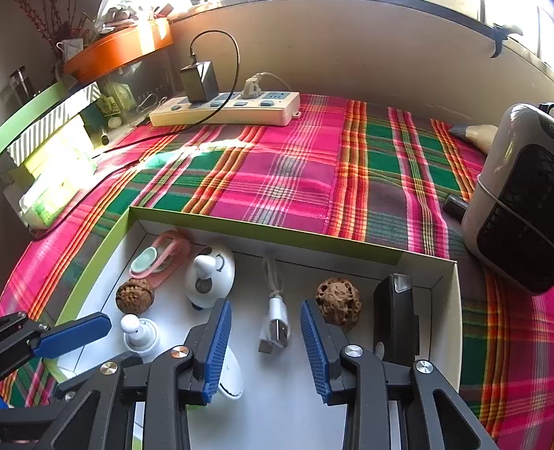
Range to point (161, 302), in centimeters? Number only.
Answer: 15.1
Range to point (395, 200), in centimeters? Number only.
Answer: 19.6
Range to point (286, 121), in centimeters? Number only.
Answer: 29.8
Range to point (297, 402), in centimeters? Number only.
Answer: 10.5
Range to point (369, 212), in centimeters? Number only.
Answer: 19.2
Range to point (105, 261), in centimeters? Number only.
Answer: 15.0
